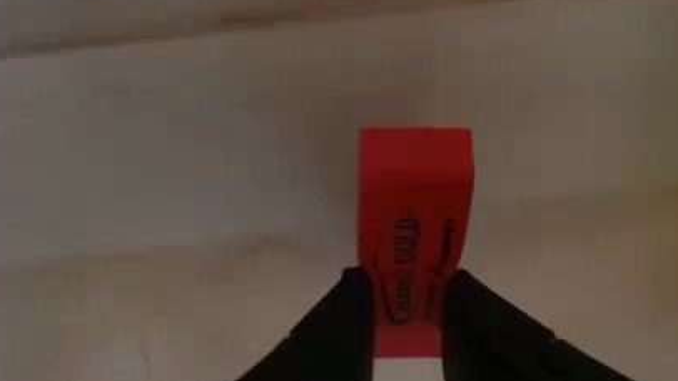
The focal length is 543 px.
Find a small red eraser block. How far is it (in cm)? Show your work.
Pixel: (416, 231)
Opposite edges: (358, 242), (463, 242)
Apparent size = 463 - 358 = 105 px
Real size ≈ 1.8 cm
Distance from the camera = focal length × real size / apparent size = 543 × 1.8 / 105 = 9.3 cm
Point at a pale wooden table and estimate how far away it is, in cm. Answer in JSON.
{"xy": [70, 147], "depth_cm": 10.4}
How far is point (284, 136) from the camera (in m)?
0.11
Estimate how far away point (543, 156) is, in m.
0.11
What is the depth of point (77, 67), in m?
0.10
